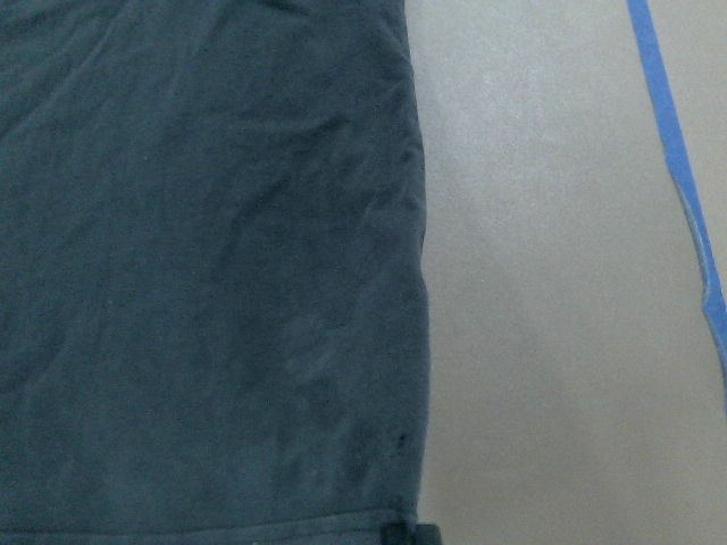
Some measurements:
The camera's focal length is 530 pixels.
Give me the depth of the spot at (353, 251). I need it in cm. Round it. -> The depth is 24 cm.
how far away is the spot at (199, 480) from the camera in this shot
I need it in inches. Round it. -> The depth is 9 in.
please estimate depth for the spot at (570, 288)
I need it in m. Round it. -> Somewhere near 0.23 m.
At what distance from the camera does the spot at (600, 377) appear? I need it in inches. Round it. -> 8 in or so.
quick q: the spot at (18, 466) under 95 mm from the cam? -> No.
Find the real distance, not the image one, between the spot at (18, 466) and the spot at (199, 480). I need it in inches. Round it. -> Estimated: 3 in.
